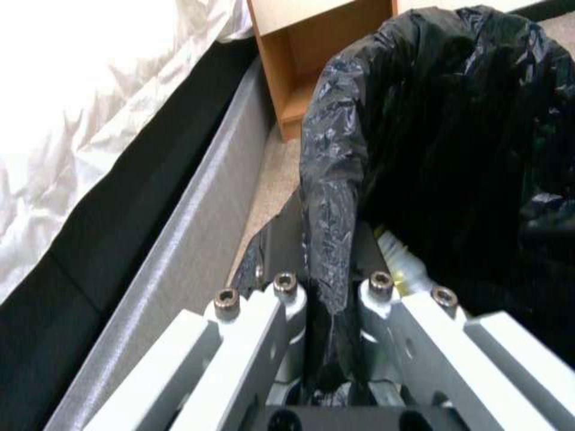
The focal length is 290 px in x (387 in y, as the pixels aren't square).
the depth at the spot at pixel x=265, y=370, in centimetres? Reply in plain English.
7 cm from the camera.
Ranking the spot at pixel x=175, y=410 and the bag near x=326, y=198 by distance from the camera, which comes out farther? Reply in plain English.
The farther one is the bag near x=326, y=198.
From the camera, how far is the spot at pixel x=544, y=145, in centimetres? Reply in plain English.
I'd say 17 cm.
